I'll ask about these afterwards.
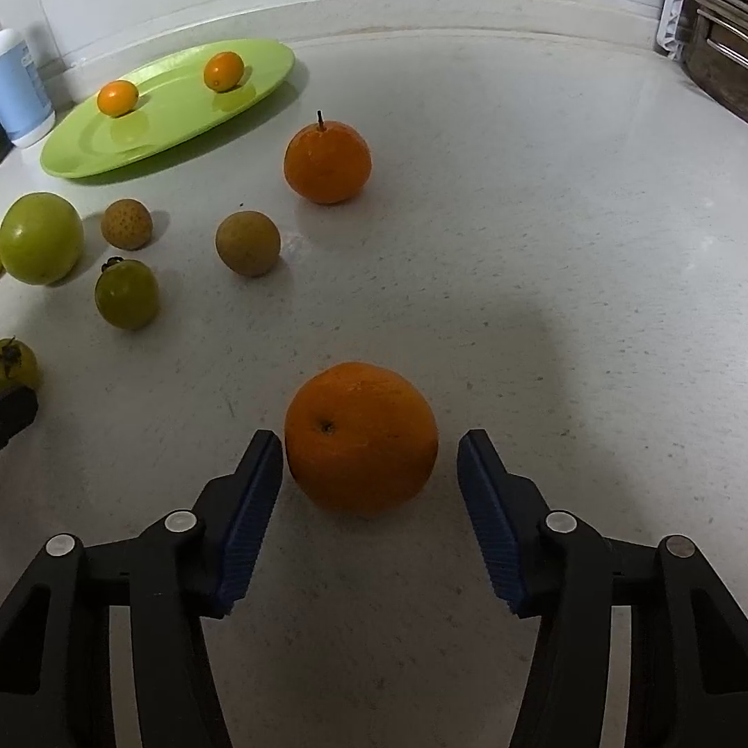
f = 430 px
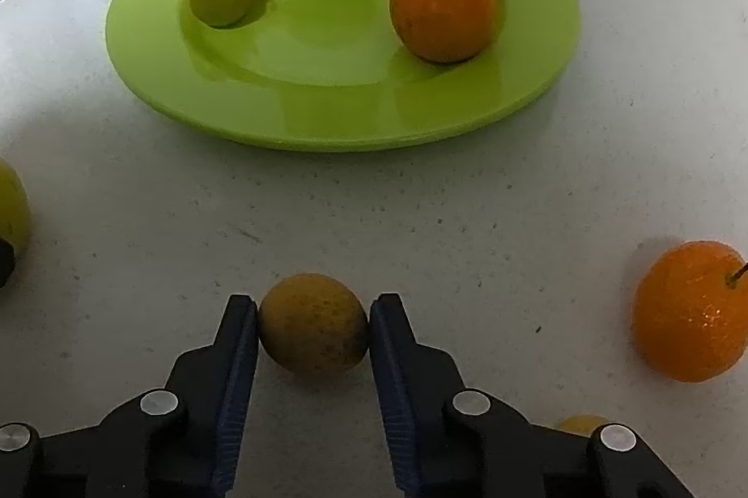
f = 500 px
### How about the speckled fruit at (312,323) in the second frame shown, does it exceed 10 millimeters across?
Yes.

